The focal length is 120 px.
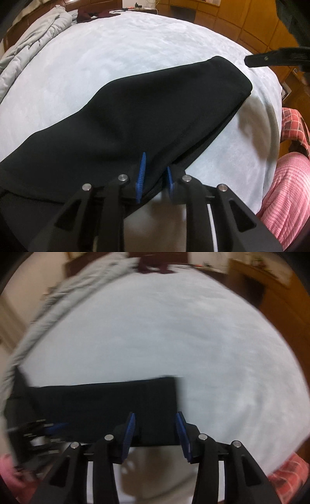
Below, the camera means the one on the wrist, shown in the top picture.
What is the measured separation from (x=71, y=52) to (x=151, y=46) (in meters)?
0.323

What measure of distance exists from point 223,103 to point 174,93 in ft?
0.237

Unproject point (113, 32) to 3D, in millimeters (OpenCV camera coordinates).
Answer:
(-198, -445, 400)

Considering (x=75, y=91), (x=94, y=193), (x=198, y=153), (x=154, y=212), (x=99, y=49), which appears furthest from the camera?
(x=99, y=49)

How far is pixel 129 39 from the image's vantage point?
33.6cm

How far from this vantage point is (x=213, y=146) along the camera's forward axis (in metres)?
0.152

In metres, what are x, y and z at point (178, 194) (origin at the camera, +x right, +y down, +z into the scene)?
(0.015, 0.046, 0.073)

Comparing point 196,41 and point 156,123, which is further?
point 196,41

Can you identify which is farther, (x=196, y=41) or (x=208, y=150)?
(x=196, y=41)

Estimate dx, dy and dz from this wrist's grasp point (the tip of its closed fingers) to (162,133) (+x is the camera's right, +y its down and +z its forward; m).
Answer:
(0.007, -0.028, 0.002)

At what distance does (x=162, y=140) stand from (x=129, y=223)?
107 millimetres

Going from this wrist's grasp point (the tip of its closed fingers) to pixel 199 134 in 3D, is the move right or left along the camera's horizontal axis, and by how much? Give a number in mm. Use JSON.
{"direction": "right", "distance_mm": 50}

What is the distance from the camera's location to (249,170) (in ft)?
0.438

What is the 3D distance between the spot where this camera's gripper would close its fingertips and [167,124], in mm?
42

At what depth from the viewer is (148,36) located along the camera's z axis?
14.18 inches

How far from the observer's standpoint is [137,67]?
237 mm

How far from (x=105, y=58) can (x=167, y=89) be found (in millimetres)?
232

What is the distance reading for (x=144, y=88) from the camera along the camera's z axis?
150 millimetres

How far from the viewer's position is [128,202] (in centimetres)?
6.2

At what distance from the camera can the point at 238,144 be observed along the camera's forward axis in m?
0.153

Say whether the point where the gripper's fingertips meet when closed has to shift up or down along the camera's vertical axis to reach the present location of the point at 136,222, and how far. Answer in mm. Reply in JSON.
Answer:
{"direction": "down", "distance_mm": 73}

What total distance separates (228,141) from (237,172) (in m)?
0.050

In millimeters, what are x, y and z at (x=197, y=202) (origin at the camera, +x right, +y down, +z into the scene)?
(23, 41, 54)

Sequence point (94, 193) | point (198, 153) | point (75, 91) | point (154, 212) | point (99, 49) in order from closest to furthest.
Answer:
1. point (94, 193)
2. point (154, 212)
3. point (198, 153)
4. point (75, 91)
5. point (99, 49)

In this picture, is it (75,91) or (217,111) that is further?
(75,91)

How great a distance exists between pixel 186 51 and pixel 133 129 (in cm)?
31.0

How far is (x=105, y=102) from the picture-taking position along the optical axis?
14.5cm
